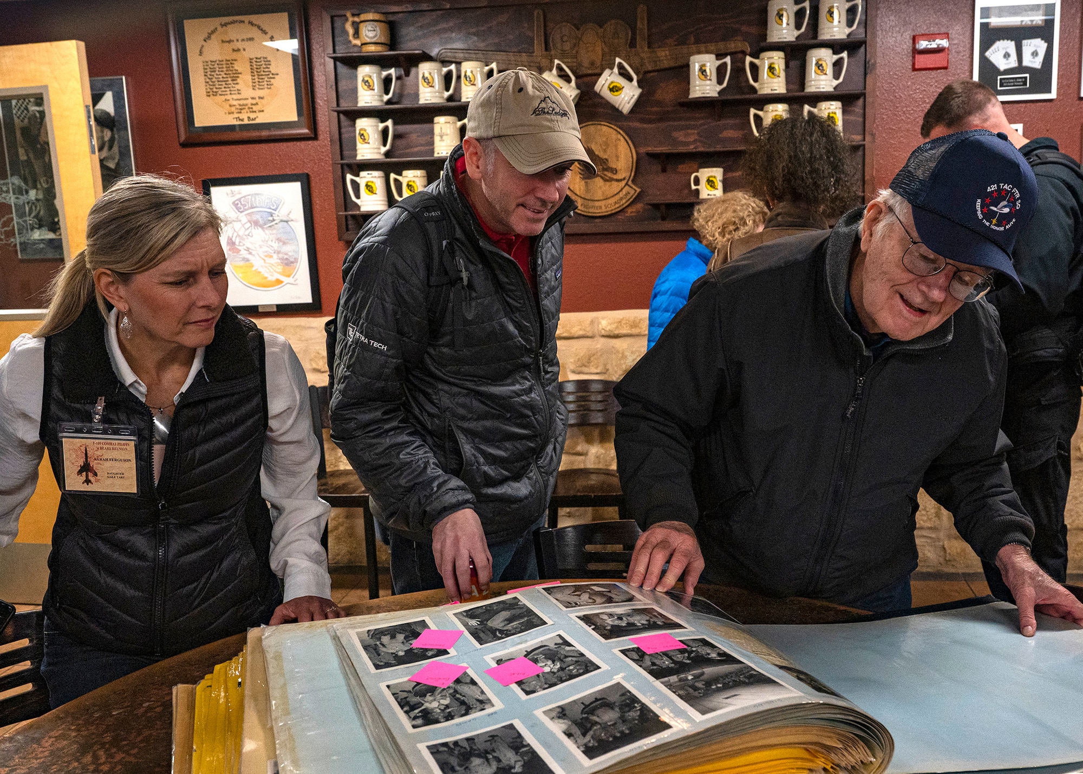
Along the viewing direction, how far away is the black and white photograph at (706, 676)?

1.19 m

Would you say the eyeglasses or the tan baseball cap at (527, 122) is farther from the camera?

the tan baseball cap

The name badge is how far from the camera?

1.73 m

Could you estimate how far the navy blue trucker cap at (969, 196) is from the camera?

1.46 m

